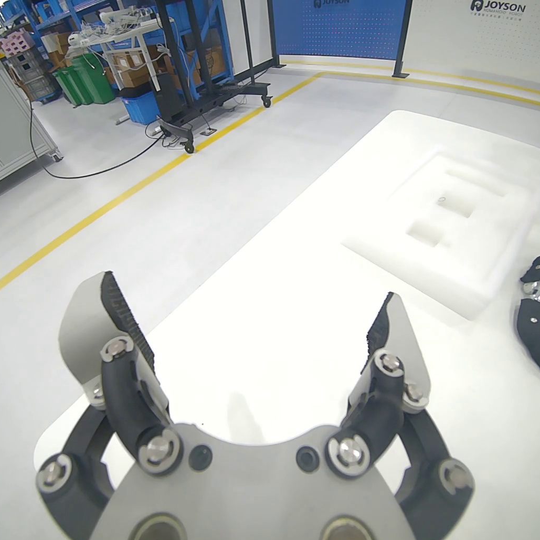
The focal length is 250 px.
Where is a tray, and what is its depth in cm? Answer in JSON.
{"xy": [465, 278], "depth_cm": 29.3}
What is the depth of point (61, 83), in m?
3.368
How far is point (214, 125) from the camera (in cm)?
228.5
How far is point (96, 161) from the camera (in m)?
2.187
